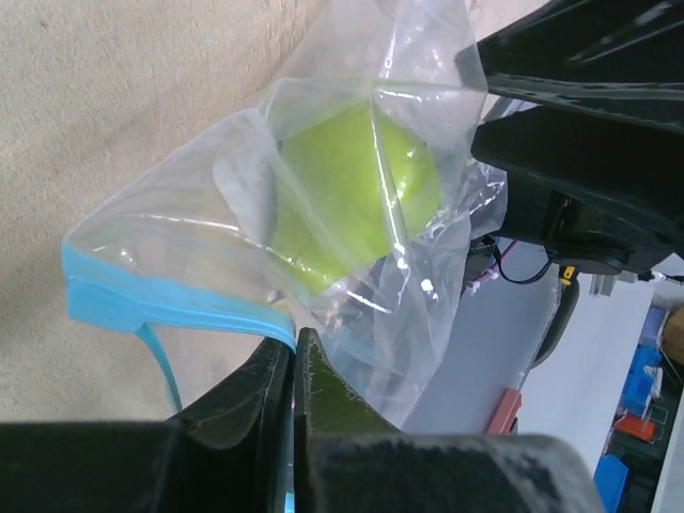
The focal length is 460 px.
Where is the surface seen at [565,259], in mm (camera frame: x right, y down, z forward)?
(172, 2, 363)

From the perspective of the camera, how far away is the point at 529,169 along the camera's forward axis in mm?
186

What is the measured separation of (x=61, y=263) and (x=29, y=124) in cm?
4.4

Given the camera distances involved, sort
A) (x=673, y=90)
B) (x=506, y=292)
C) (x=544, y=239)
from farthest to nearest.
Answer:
(x=506, y=292), (x=544, y=239), (x=673, y=90)

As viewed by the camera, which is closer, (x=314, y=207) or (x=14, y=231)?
(x=14, y=231)

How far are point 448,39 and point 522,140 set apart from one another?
0.058 meters

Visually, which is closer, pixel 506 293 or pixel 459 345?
pixel 459 345

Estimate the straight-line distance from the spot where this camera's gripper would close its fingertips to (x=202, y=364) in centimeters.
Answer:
8.6

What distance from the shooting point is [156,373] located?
19.2 cm

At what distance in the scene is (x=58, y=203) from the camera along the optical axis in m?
0.143

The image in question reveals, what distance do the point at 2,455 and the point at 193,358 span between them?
0.186 metres

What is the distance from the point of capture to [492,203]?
39.9 centimetres

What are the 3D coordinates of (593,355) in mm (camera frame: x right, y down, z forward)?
(1333, 525, 2500)

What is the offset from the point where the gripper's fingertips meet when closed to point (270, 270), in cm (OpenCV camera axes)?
(-1.7, -1.9, 5.9)

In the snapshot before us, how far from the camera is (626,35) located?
5.44 inches

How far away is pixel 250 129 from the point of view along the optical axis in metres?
0.197

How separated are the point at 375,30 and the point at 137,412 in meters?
0.197

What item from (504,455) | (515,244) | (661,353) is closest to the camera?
(504,455)

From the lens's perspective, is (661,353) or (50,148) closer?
(50,148)

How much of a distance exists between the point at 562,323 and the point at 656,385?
6.629ft

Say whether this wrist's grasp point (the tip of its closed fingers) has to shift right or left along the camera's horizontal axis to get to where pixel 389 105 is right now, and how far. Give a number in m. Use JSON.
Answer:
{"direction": "right", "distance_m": 0.036}

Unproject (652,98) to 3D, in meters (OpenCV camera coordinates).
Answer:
(0.084, -0.043, 0.128)

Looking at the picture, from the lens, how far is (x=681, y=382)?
2554mm

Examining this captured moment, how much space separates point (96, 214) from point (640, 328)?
296.5cm

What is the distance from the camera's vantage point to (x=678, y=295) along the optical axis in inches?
103.56

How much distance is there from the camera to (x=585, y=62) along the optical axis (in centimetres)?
14.1

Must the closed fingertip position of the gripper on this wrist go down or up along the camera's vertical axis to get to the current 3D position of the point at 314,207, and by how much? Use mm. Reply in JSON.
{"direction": "up", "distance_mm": 47}
